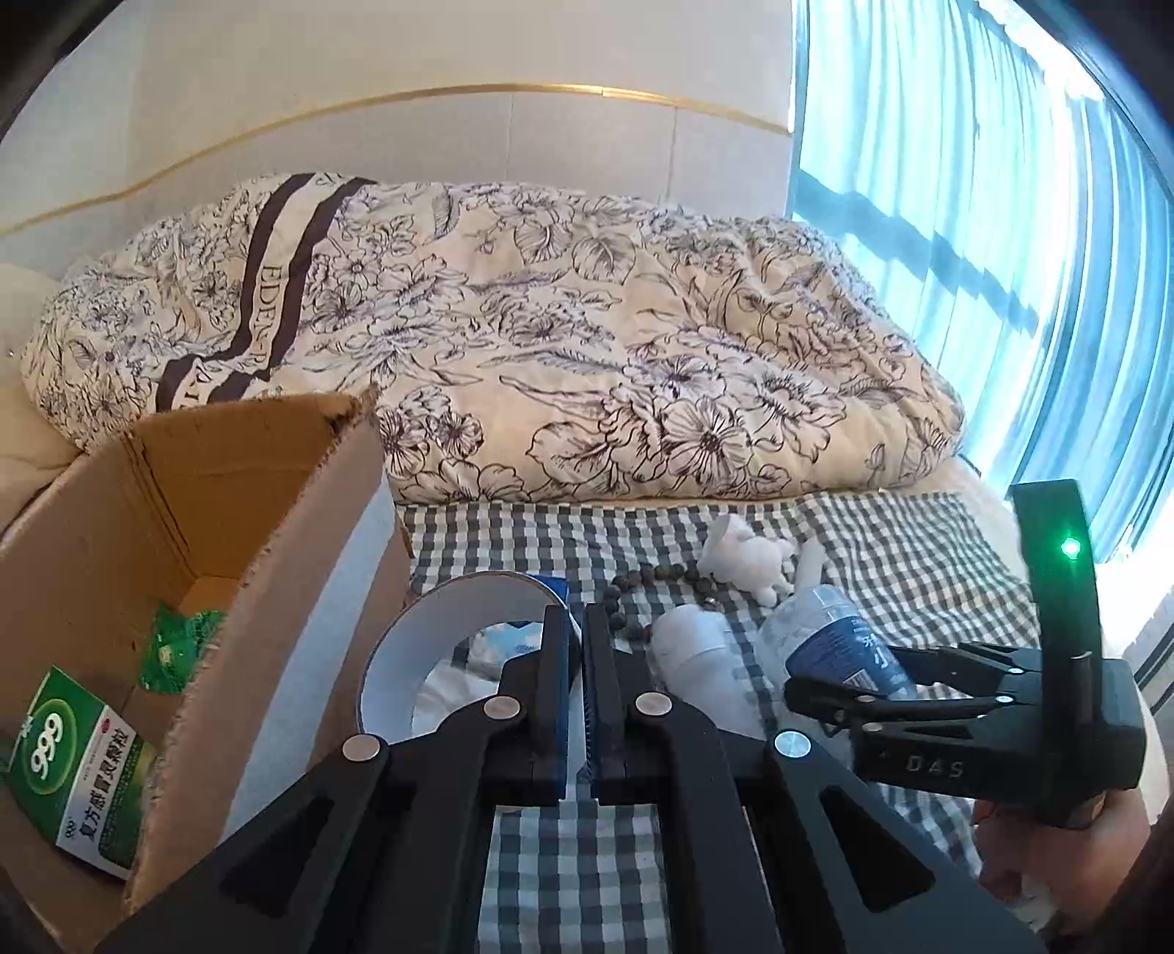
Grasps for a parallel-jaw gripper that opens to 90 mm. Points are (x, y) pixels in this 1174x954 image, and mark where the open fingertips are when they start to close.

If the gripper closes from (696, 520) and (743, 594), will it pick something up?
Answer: Yes

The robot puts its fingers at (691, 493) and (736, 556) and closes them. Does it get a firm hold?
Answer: No

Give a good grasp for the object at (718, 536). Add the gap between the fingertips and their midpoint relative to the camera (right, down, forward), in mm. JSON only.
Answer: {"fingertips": [[696, 519], [749, 597]], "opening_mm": 87, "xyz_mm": [115, 39, 327]}

